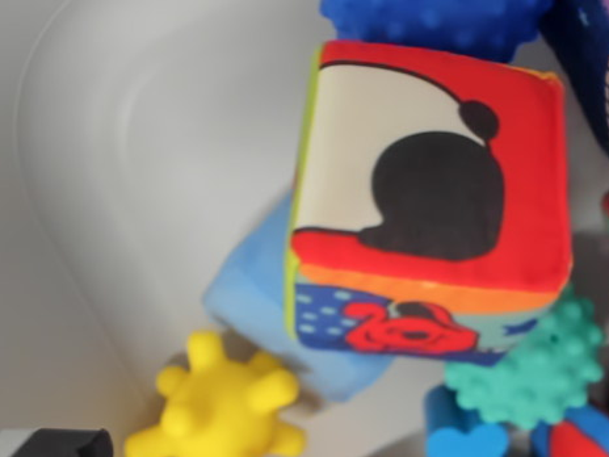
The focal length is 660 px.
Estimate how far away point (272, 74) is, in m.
0.28
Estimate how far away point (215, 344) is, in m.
0.29
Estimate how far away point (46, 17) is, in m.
0.26
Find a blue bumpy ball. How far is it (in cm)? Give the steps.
Location: (477, 7)
Edges: (320, 9), (547, 9)
Span in pixels = 547 - 320 = 227 px
True span ≈ 7.5 cm
Distance = focal length · true span / span in pixels = 660 · 7.5 / 227 = 21.8 cm
